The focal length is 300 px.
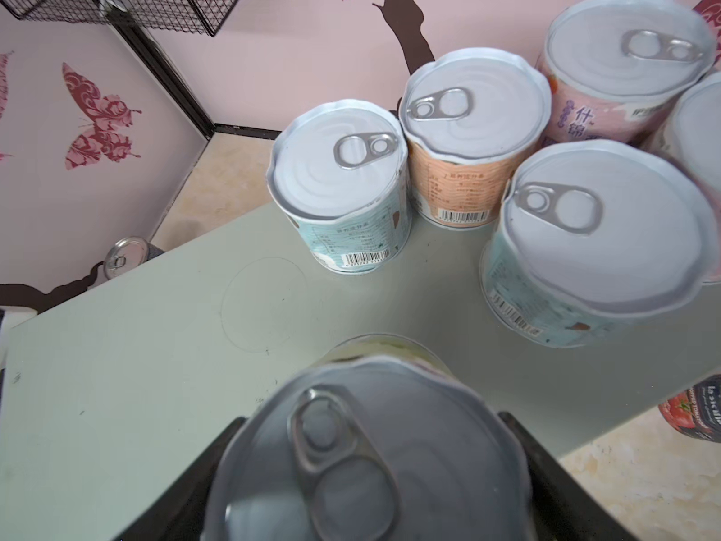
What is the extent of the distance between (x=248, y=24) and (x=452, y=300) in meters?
0.64

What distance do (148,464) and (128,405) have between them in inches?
1.45

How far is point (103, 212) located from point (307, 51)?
0.54 m

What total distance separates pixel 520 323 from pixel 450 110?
109 mm

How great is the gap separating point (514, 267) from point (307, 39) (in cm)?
60.1

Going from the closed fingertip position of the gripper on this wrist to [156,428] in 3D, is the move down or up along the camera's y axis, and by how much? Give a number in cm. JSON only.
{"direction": "down", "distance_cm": 4.0}

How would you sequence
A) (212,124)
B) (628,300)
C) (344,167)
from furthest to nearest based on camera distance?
(212,124)
(344,167)
(628,300)

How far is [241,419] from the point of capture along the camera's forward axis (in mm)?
95

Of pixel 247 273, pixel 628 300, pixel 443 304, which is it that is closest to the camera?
pixel 628 300

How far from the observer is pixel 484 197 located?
161mm

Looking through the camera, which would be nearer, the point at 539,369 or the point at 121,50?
the point at 539,369

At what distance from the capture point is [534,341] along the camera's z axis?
0.16 meters

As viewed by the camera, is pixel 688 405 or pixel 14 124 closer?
pixel 688 405

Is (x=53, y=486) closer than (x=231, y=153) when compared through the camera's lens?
Yes

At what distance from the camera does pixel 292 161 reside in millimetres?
162

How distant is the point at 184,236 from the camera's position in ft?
2.29

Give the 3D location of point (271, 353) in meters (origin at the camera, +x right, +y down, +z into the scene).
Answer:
(-0.054, 0.046, 0.189)

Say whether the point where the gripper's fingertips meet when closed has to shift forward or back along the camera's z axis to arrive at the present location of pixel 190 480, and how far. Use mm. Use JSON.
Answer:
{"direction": "back", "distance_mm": 25}

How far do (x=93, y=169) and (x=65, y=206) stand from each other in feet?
0.28

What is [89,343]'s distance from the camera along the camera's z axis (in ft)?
0.71

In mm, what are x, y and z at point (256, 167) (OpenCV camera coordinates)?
(-249, -232, 729)

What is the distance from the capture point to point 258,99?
2.326ft

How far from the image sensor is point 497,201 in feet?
0.55

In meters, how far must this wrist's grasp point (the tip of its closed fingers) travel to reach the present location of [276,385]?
0.10

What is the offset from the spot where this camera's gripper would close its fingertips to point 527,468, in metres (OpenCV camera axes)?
(0.037, -0.002, -0.024)

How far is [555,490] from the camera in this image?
6.4 centimetres

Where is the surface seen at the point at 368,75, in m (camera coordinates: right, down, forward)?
(0.016, -0.354, 0.571)
